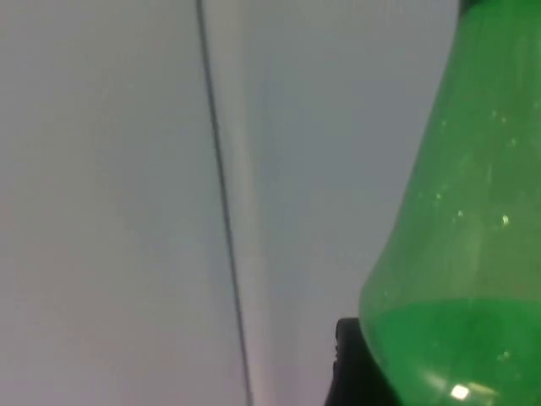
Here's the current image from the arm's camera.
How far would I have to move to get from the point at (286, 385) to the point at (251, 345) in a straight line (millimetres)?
About 44 millimetres
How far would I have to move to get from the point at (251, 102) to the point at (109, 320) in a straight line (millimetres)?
About 146 millimetres
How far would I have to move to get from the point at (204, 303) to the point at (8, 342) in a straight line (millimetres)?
About 107 millimetres
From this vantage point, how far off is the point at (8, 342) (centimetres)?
About 27.6 centimetres
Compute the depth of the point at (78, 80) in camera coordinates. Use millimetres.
About 243 millimetres
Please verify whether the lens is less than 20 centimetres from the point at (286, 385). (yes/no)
No
